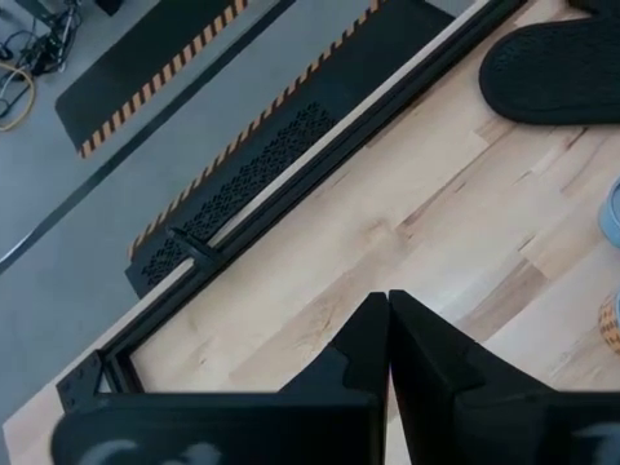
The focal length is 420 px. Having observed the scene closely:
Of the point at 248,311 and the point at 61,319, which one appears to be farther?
the point at 61,319

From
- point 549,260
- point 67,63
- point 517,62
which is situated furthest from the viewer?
point 67,63

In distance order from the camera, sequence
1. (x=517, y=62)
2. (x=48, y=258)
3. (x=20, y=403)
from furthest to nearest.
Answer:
(x=48, y=258) → (x=20, y=403) → (x=517, y=62)

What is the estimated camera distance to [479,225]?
37.2 cm

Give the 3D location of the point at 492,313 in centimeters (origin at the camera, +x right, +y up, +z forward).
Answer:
(15.6, -6.9, 34.4)

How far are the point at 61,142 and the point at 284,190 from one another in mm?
2246

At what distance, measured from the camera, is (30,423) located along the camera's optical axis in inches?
19.90

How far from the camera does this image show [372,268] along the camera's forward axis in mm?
401

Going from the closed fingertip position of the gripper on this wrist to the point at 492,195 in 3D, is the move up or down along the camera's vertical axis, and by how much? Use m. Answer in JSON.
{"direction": "up", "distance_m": 0.055}

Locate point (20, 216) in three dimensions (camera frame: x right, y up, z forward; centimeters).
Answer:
(-144.2, 8.0, 220.7)

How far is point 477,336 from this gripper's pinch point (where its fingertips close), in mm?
274

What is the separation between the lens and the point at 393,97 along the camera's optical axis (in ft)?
1.424

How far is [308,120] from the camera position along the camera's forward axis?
2.730ft

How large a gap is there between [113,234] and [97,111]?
73.3cm

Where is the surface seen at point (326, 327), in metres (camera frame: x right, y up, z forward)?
(0.016, -0.091, 0.401)

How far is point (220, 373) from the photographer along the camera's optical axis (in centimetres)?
43.0

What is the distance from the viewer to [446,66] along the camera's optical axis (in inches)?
17.07

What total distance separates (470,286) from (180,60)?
6.796 feet

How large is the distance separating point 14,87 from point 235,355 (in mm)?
2943

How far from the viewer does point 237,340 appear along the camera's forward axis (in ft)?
1.426

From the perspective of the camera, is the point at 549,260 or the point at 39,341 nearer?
the point at 549,260

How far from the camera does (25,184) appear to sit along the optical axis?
2280mm

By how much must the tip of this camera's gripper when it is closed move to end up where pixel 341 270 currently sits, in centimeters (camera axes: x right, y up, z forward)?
(1.2, -1.8, 30.5)

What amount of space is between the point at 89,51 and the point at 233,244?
98.56 inches

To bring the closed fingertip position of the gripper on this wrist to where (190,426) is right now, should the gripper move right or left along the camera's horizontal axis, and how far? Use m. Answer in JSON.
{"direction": "left", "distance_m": 0.030}

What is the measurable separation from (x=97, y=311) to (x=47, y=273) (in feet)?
1.333
